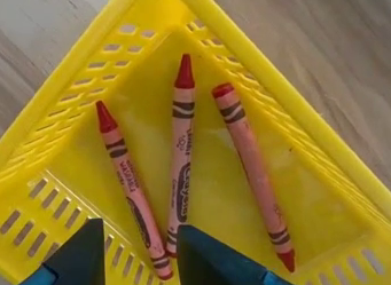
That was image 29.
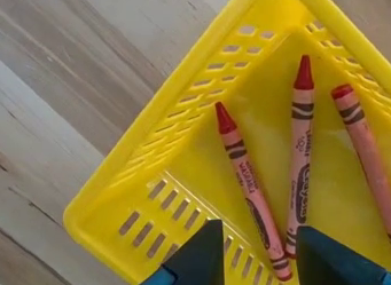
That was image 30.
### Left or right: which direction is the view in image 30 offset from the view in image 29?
Left.

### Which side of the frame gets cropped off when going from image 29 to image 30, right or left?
Right.

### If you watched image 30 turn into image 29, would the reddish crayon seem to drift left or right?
Left.

